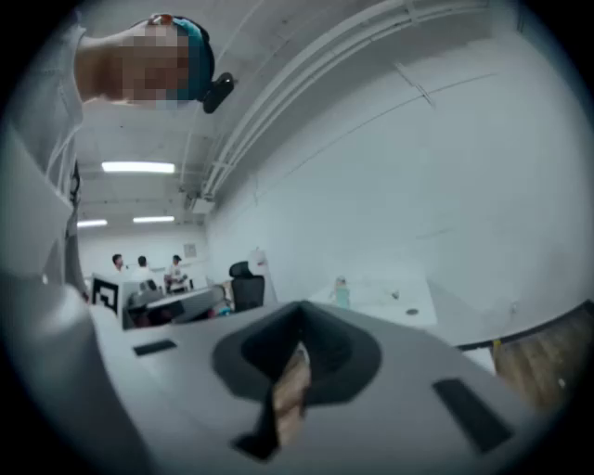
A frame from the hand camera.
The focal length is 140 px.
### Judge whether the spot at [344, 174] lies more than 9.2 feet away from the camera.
no

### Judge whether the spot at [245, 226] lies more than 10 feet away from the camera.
no

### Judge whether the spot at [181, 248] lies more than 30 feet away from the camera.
no

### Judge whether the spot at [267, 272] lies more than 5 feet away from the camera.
yes

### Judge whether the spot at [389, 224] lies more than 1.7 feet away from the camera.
yes

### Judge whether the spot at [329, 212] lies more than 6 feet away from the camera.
no

